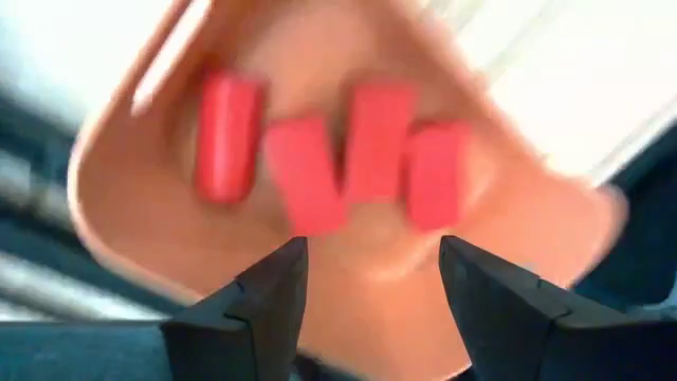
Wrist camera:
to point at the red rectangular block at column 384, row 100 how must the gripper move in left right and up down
1.0 centimeters to the right, 4.2 centimeters up.
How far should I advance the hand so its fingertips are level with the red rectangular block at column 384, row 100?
7.3 centimeters.
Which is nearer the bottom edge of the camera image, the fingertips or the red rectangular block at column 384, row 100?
The fingertips.
